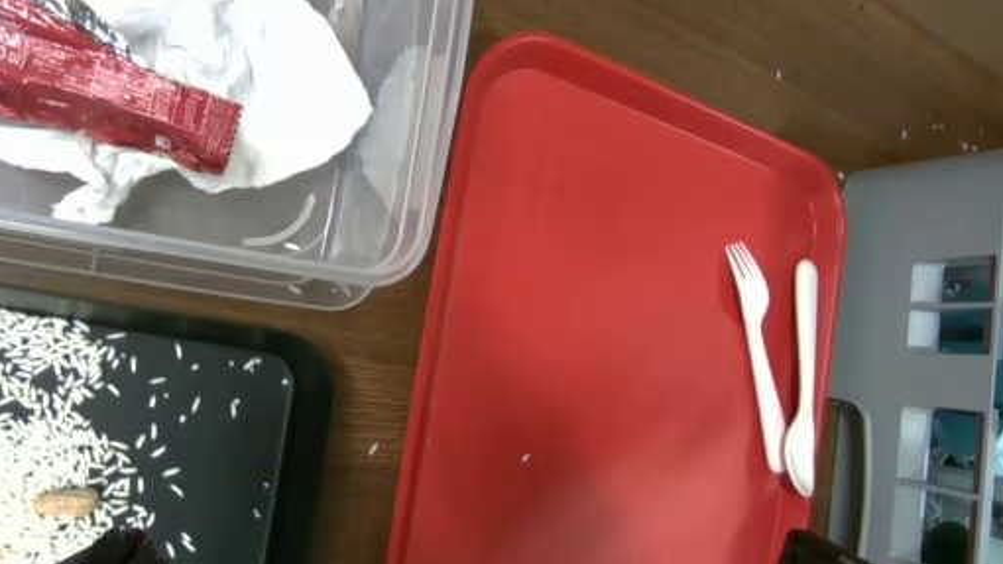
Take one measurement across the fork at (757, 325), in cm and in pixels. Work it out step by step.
True size ~ 13.3 cm
Endpoints: (742, 245), (781, 443)
Size in pixels = sqrt((781 - 742)**2 + (443 - 245)**2) = 202 px
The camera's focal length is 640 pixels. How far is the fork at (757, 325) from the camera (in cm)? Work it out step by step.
Depth = focal length * true size / size in pixels = 640 * 13.3 / 202 = 42.1 cm
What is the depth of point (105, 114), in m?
0.220
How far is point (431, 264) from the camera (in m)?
0.323
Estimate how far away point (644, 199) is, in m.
0.380
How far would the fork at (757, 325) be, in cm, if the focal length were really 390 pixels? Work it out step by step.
Depth = focal length * true size / size in pixels = 390 * 13.3 / 202 = 25.7 cm
